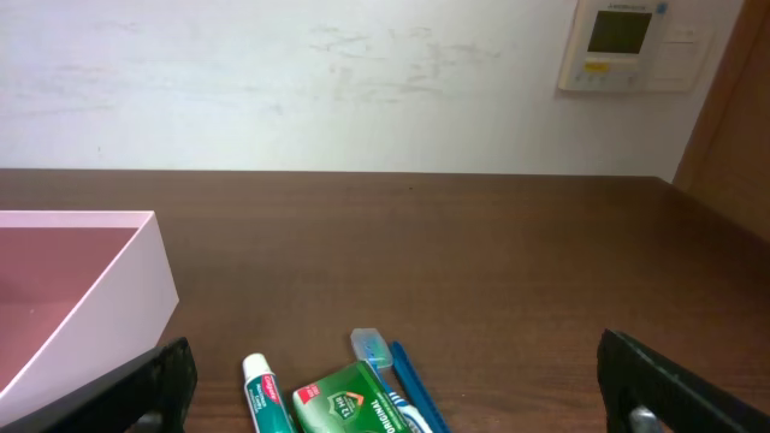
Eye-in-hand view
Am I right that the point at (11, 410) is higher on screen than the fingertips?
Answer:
No.
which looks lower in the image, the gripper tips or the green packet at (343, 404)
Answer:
The green packet at (343, 404).
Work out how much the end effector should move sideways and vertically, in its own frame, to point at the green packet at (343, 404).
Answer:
2.4 centimetres left, then 13.3 centimetres down.
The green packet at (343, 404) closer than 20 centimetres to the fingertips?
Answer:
Yes.
